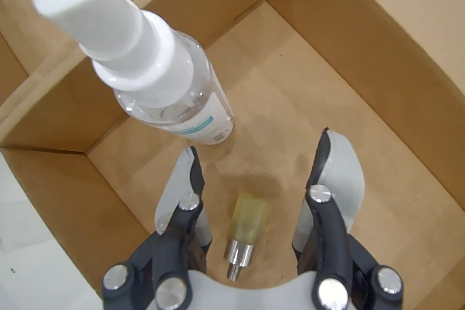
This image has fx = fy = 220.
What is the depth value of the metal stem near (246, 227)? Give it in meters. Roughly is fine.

0.16

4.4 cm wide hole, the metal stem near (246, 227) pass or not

Yes.

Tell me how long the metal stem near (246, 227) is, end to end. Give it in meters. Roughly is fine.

0.06

